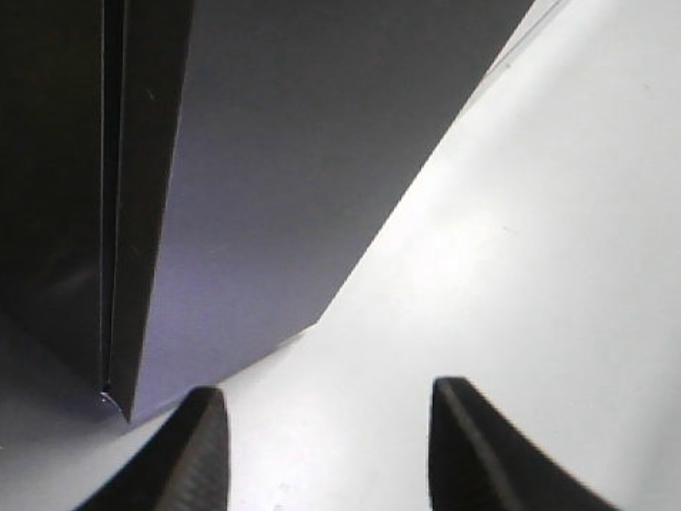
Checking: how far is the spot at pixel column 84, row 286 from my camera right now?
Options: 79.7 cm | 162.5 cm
79.7 cm

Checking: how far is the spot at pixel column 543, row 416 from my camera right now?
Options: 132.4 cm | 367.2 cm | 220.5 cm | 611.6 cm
132.4 cm

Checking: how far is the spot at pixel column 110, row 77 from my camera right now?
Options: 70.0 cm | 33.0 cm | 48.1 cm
48.1 cm

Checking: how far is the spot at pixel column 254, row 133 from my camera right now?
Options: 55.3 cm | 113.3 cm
55.3 cm

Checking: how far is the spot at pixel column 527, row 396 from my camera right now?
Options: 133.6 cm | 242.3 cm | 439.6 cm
133.6 cm

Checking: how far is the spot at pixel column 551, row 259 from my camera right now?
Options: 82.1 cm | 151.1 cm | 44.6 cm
151.1 cm

